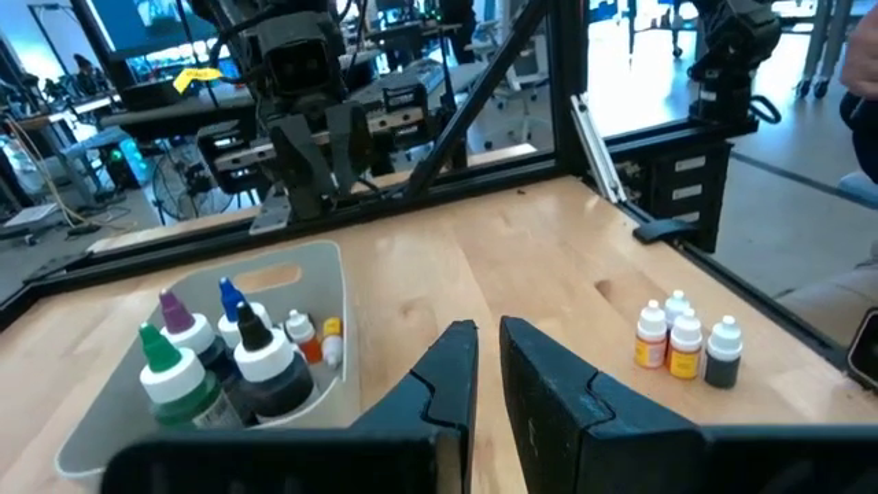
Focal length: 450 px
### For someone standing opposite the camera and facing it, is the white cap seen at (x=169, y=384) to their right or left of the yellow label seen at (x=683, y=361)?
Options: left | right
right

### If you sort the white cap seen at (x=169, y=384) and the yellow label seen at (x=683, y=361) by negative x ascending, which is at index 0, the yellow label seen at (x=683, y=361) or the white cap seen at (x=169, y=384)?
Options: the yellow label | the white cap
the yellow label

